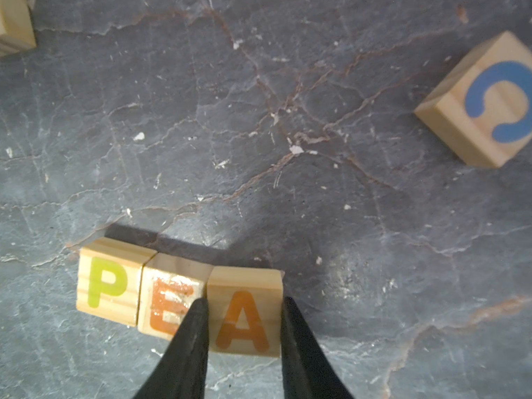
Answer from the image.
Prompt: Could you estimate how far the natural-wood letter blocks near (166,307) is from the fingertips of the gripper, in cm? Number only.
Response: 4

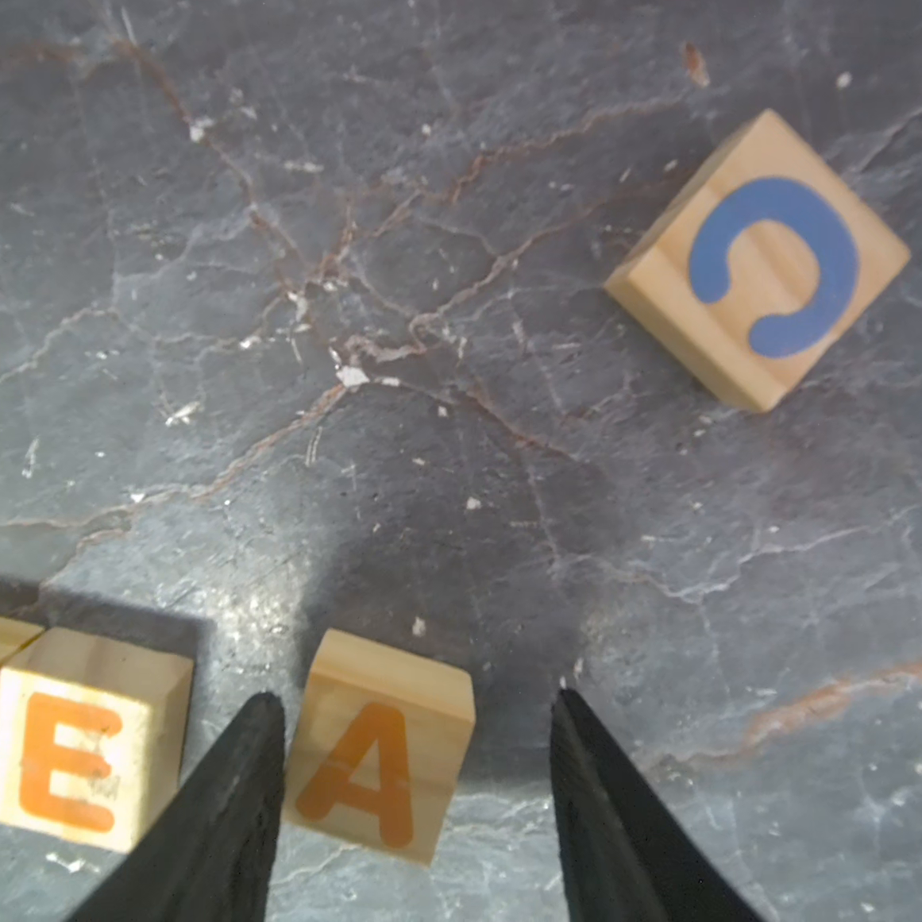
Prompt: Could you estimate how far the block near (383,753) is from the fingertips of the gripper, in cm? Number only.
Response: 1

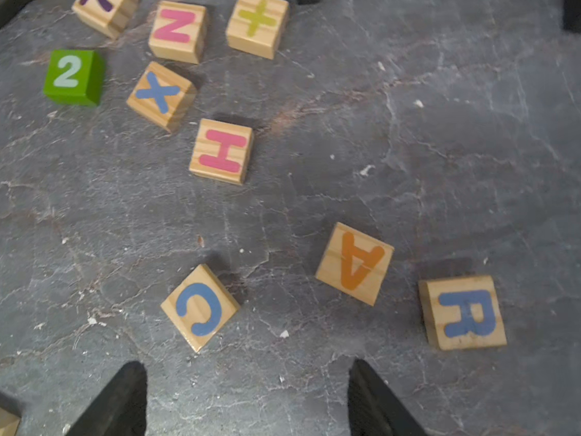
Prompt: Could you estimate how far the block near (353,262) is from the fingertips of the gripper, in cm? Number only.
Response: 10

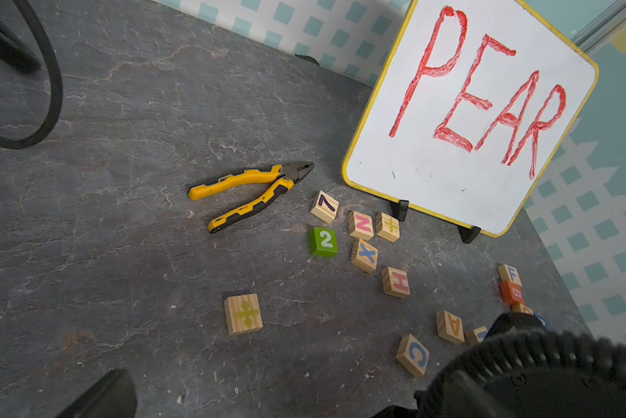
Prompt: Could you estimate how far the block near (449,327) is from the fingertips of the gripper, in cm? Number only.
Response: 39

